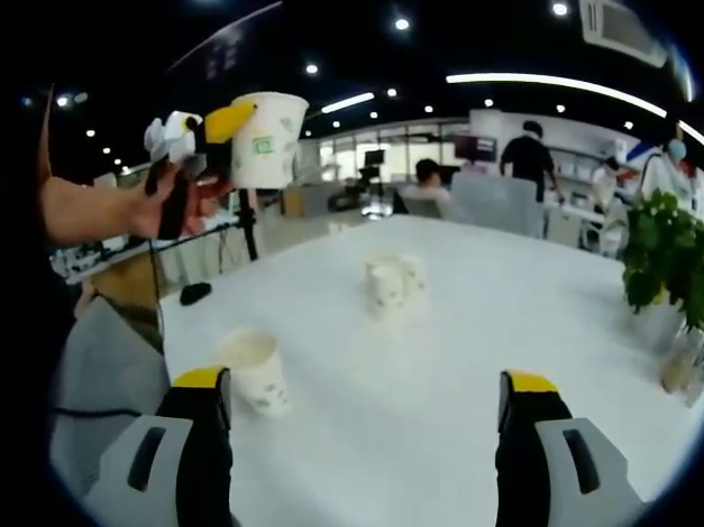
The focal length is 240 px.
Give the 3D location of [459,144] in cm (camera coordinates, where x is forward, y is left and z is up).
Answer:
(250.0, -133.3, 151.3)

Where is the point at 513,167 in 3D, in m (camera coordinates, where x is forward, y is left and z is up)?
(1.738, -1.512, 0.922)

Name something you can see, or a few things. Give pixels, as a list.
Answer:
- potted plant (663, 253)

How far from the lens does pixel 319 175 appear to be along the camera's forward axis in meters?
5.863

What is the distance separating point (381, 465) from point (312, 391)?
130 millimetres

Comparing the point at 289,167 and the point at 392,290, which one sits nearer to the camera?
the point at 289,167

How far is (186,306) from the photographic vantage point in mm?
474

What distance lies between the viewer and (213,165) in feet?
0.605

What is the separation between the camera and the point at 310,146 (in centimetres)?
558.7

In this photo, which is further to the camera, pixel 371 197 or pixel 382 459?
pixel 371 197

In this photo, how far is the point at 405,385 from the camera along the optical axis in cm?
26.6

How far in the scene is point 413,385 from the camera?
0.870 feet

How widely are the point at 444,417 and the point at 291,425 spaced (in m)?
0.172

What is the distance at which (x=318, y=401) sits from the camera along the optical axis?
0.250 meters

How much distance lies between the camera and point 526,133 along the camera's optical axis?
1.577 meters

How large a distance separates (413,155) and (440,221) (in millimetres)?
5309

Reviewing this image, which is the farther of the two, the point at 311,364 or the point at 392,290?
the point at 392,290

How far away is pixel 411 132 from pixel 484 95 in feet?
7.540
